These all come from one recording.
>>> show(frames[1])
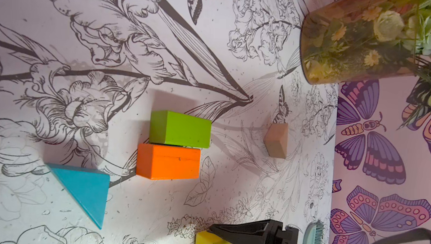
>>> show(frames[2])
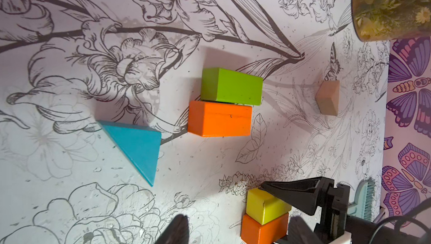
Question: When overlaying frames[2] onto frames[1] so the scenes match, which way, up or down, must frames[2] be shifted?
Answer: down

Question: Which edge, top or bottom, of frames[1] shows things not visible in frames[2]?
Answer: top

